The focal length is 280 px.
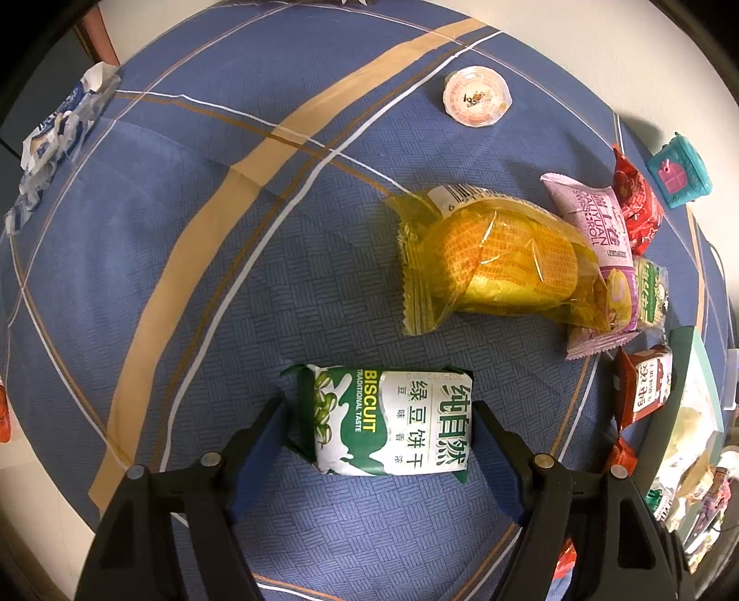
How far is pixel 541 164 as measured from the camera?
150 mm

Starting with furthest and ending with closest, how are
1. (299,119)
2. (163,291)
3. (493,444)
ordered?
(299,119) → (163,291) → (493,444)

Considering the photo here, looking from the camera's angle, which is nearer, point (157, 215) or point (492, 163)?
point (157, 215)

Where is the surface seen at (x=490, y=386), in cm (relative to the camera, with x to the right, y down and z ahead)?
(5.6, 3.0, 12.6)

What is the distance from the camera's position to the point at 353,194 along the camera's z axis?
0.426ft

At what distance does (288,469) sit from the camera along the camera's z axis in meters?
0.110

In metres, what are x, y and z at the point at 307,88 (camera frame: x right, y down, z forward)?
(-0.045, -0.159, 0.138)

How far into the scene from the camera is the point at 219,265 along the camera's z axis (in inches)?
4.64

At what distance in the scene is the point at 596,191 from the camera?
0.115 m

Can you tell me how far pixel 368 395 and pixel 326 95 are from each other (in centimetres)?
18.0

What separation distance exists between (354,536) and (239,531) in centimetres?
5.8

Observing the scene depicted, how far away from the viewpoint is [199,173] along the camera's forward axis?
0.123 metres

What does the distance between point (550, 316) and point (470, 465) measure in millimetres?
83

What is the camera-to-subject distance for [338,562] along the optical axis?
0.344ft

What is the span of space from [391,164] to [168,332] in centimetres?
14.2

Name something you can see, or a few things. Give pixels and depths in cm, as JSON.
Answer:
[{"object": "jelly cup", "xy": [475, 95], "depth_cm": 12.8}, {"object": "pink swiss roll pack", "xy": [600, 231], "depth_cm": 10.5}, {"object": "yellow cake pack", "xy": [494, 259], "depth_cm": 9.1}]

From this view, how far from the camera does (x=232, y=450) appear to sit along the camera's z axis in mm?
72

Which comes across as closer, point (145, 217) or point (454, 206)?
point (454, 206)
